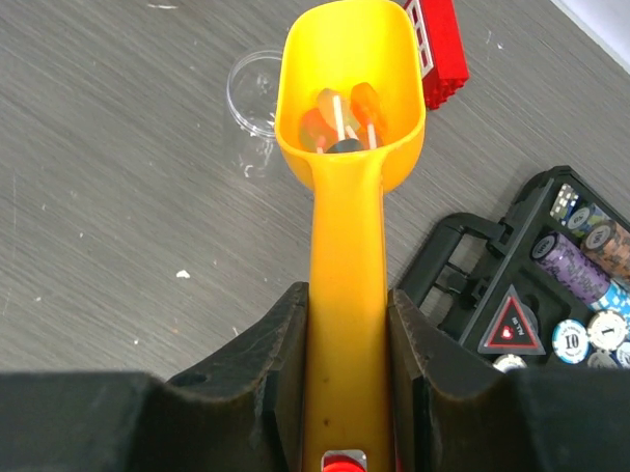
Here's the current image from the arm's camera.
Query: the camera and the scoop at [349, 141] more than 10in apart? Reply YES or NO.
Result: NO
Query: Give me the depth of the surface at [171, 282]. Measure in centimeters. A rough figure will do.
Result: Close to 38cm.
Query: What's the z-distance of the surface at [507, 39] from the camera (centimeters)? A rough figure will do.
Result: Estimated at 50cm.
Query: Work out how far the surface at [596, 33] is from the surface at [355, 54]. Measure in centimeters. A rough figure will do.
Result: Somewhere around 50cm.
